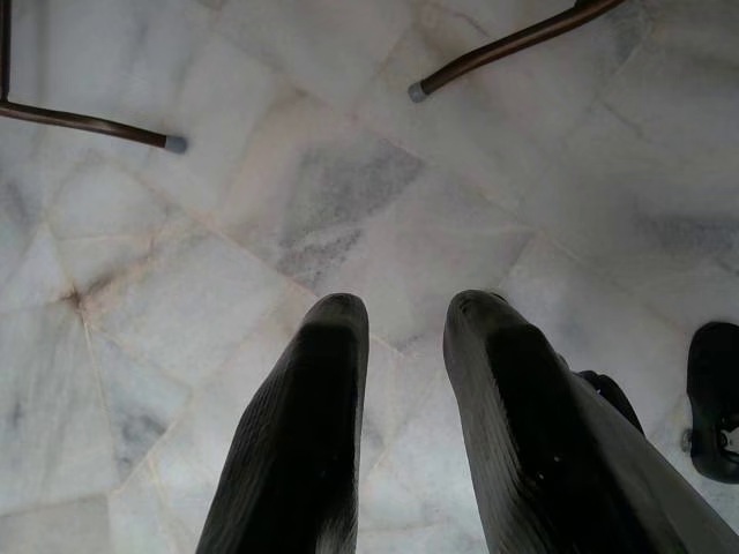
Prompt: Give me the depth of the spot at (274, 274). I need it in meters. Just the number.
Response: 0.694

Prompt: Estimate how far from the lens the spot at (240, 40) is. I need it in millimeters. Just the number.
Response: 732

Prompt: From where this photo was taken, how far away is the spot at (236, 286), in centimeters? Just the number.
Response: 70.4

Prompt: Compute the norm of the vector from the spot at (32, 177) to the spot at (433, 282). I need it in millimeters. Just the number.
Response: 704

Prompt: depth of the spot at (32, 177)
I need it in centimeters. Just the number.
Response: 80.3

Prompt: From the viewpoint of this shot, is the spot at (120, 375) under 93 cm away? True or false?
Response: true

